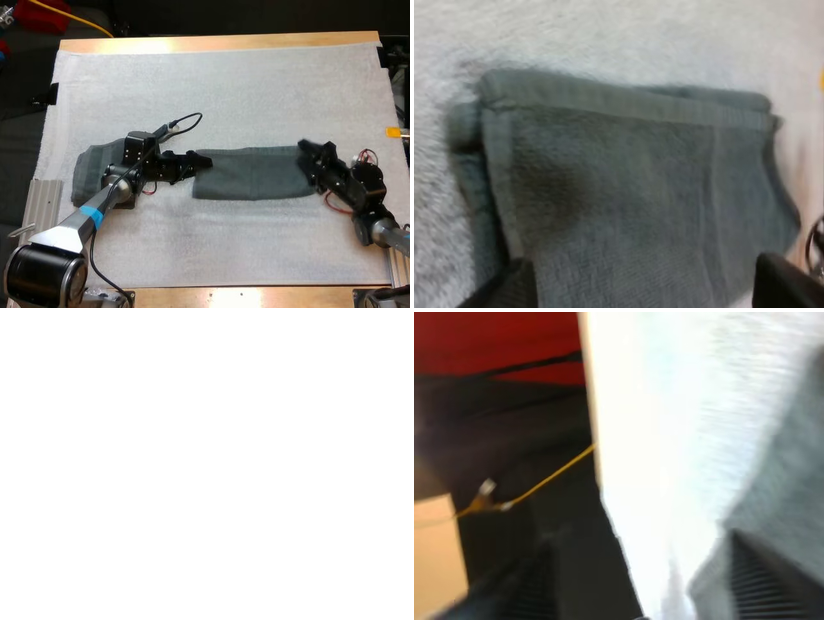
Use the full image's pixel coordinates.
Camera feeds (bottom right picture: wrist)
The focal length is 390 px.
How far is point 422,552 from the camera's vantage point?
1.350 meters

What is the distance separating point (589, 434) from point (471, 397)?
1.183 ft

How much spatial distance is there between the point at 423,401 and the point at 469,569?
0.579 m

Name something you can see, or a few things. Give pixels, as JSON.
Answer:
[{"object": "yellow cable", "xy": [545, 480]}]

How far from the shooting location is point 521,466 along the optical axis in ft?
3.995

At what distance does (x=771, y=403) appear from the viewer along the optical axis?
0.199m

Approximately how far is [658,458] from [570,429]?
2.708ft

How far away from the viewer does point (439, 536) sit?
134.5 cm

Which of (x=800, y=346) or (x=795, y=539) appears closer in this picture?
(x=800, y=346)

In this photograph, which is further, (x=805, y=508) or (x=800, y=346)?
(x=805, y=508)

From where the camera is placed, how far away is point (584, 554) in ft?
3.295

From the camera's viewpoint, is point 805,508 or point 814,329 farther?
point 805,508

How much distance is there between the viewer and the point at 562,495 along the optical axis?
1209 mm

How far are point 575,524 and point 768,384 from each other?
90.6 cm

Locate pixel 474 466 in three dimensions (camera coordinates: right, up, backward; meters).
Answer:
(-0.449, 0.018, -1.176)

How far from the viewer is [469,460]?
1157 mm

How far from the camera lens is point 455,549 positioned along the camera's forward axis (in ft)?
4.485

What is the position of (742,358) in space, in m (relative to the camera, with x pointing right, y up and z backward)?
(0.065, 0.062, -0.214)
